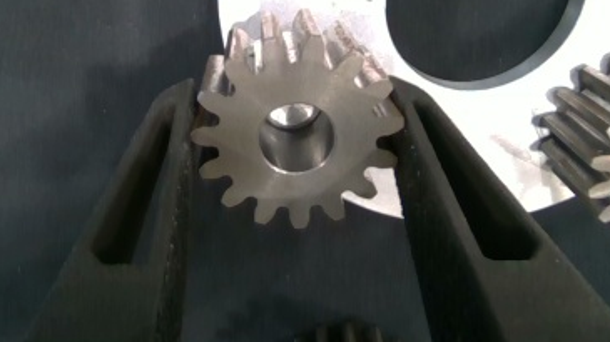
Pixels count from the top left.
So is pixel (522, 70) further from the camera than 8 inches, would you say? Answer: No.
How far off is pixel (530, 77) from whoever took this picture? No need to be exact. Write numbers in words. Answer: Six inches.
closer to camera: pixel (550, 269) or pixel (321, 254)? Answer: Pixel (550, 269).
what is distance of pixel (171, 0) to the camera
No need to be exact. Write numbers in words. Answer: Six inches.
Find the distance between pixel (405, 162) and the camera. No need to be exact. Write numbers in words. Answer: Four inches.
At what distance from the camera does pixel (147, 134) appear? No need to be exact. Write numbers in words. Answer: Four inches.
